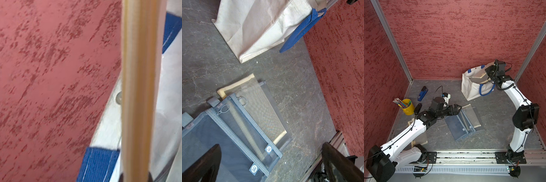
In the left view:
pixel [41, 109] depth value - 16 in
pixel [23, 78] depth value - 13 in
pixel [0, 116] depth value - 16 in
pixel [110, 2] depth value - 10 in
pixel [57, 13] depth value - 10 in
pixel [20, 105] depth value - 15 in
